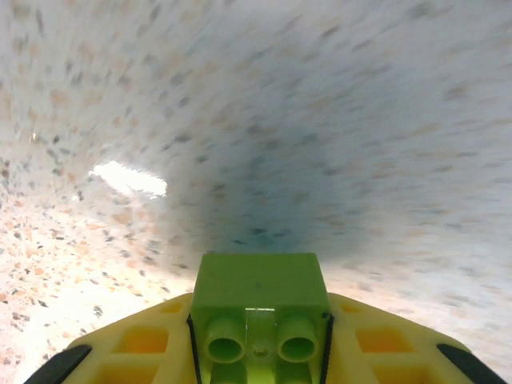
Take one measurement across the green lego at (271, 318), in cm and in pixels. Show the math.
Real size ≈ 3.2 cm
Endpoints: (191, 318), (330, 318)
Size in pixels = 330 − 191 = 139 px
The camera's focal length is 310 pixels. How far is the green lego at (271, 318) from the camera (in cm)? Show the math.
Depth = focal length × real size / size in pixels = 310 × 3.2 / 139 = 7.1 cm
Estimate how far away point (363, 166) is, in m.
0.10
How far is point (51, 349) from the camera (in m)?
0.12
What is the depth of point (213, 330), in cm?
7.0
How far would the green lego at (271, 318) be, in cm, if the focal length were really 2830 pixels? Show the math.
Depth = focal length × real size / size in pixels = 2830 × 3.2 / 139 = 65.2 cm
